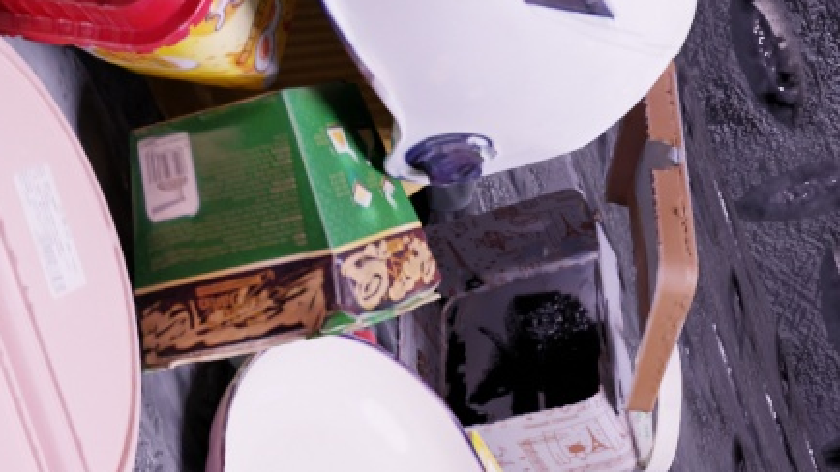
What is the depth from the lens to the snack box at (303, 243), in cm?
77.0
